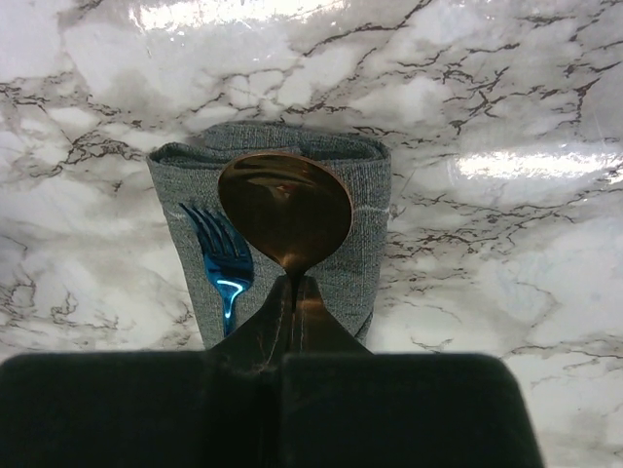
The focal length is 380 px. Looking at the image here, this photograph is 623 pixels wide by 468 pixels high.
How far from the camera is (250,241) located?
131 mm

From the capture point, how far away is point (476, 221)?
16.2cm

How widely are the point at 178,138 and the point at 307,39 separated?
0.229 ft

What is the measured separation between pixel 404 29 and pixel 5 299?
0.28 m

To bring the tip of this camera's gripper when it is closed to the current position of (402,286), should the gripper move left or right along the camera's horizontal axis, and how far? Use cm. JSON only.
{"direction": "right", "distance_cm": 4.9}

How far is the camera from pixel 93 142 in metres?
0.18

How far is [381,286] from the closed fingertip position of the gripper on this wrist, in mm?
55

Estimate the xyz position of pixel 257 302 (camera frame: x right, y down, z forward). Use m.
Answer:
(-0.027, 0.031, 0.180)

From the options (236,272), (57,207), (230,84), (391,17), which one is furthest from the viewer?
(57,207)

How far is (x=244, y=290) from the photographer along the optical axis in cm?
17.7

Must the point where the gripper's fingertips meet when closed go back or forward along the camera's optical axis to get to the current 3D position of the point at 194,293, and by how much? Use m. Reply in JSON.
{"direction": "forward", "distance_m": 0.040}

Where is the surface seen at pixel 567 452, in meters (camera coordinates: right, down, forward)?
(0.149, 0.128, 0.223)

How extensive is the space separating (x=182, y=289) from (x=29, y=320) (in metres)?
0.13

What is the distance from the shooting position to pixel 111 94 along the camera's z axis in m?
0.16

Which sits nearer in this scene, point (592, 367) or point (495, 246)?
point (495, 246)

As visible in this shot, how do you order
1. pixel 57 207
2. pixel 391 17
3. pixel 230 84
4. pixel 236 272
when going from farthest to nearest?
pixel 57 207
pixel 236 272
pixel 230 84
pixel 391 17

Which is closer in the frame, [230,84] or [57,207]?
[230,84]

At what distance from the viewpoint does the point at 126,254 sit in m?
0.21

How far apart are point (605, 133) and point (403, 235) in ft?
0.27

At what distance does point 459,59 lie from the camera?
133mm

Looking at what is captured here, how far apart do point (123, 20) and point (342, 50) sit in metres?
0.09

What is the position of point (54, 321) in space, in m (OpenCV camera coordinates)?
(-0.170, 0.056, 0.248)

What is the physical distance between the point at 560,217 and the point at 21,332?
13.01 inches

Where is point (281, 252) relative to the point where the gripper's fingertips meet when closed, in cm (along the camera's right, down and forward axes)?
(-0.5, -1.4, -1.8)

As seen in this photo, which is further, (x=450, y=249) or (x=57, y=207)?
(x=57, y=207)

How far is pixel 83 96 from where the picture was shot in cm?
16.5

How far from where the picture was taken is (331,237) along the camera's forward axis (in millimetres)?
127
